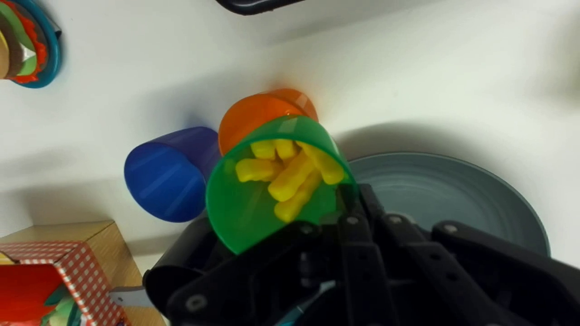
The distance between the lens and the orange cup seen at x=258, y=109 is 242 mm.
The camera is separated from point x=483, y=78 by 276 mm.
The depth at point x=499, y=245 is 110 mm.
Going straight from the orange cup seen at x=258, y=109 to the table seen at x=435, y=81 covers 156 mm.
Of the table seen at x=435, y=81 and point x=98, y=203, the one with the larger depth is point x=98, y=203.
Of point x=56, y=313 and point x=182, y=313, the camera is closer to point x=182, y=313.
In camera coordinates, point x=334, y=119 has a depth of 316 mm.
